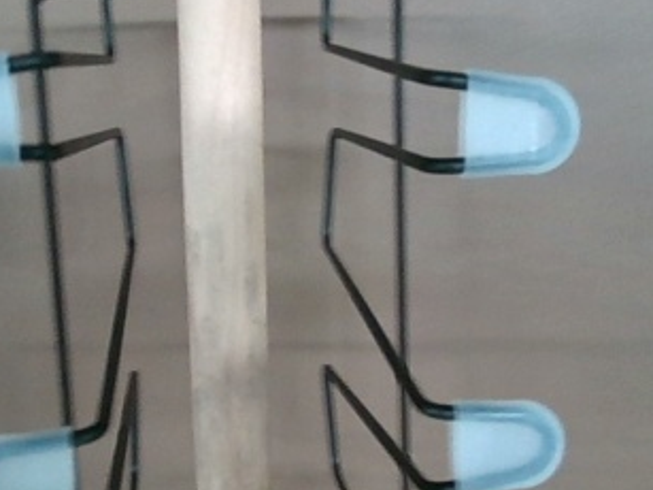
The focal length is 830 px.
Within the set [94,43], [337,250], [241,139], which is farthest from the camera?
[337,250]

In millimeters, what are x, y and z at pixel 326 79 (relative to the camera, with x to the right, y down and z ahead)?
(0, -72, 359)

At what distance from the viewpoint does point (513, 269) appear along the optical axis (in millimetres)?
381

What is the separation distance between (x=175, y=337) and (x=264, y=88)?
0.121 metres

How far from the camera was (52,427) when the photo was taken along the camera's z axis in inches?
15.18

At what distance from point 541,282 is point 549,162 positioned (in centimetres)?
22.4

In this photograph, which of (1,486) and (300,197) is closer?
(1,486)

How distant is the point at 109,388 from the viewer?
0.378 m

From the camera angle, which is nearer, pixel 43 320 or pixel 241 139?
pixel 241 139

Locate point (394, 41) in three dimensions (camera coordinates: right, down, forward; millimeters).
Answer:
(29, -88, 356)

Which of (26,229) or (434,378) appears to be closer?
(26,229)

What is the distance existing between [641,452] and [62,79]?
0.320 metres

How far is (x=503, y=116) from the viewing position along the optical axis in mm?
165

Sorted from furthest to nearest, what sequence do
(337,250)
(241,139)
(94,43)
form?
1. (337,250)
2. (94,43)
3. (241,139)

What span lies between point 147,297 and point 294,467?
0.355 ft

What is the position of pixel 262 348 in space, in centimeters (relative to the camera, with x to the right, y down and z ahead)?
(-1.1, 1.8, 14.4)

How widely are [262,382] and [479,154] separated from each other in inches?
2.50

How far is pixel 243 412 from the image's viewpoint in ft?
0.466

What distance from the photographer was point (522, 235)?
0.378m

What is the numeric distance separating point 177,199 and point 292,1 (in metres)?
0.100

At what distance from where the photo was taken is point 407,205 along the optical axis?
0.372 meters

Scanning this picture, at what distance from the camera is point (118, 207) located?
0.366 metres

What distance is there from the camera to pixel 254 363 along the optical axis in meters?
0.142
